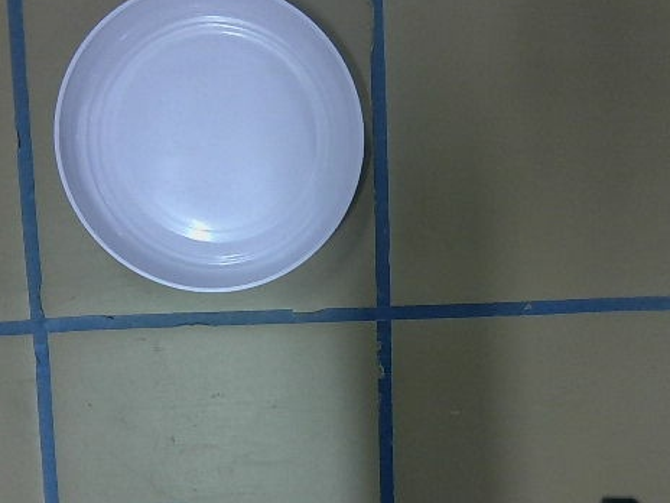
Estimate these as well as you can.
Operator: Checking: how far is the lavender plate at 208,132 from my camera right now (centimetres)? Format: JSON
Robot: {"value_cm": 45.7}
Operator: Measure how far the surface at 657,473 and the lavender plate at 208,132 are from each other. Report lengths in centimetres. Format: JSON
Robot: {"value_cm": 40.4}
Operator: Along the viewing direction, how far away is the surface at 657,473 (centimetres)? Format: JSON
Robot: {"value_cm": 48.3}
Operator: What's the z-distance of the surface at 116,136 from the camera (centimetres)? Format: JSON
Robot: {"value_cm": 45.4}
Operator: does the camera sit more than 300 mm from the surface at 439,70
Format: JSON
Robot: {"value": true}
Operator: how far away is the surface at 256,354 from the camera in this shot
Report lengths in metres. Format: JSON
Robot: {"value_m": 0.473}
